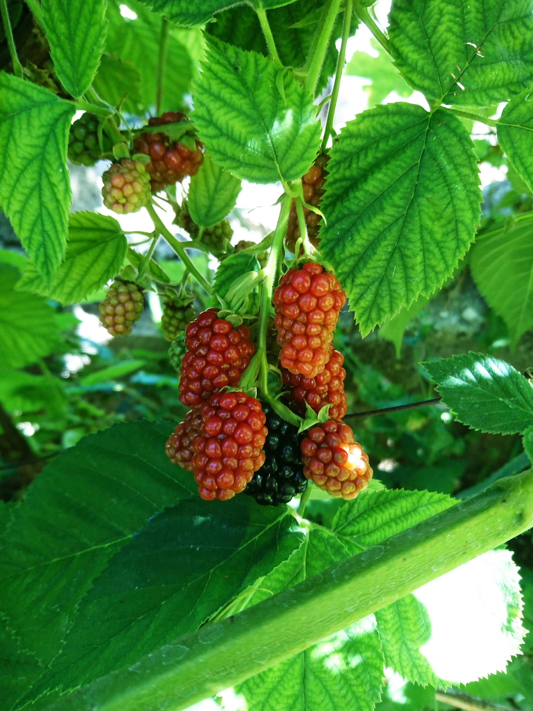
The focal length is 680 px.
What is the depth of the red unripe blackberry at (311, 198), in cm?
18.1
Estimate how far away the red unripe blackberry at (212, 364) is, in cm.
16.1
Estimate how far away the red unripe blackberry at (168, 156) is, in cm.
21.8
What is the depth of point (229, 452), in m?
0.153
